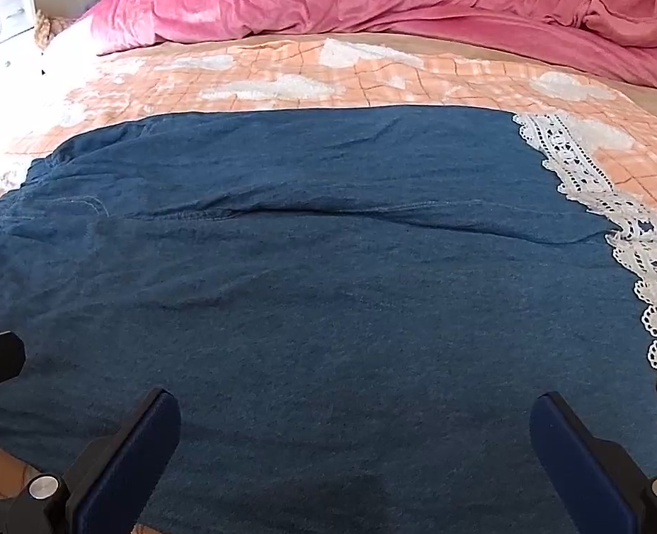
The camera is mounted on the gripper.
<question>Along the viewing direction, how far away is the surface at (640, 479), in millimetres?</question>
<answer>61 mm</answer>
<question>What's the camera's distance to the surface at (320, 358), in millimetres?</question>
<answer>181 mm</answer>
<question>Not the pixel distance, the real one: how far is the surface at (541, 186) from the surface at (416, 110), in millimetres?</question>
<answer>144 mm</answer>
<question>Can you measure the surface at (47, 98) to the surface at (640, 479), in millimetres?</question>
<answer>818 mm</answer>
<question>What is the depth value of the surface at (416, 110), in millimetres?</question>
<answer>380 mm</answer>
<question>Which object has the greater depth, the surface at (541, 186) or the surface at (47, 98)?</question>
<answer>The surface at (47, 98)</answer>
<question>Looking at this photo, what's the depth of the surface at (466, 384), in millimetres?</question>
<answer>164 mm</answer>
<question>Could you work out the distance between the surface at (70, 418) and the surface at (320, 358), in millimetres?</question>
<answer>116 mm</answer>
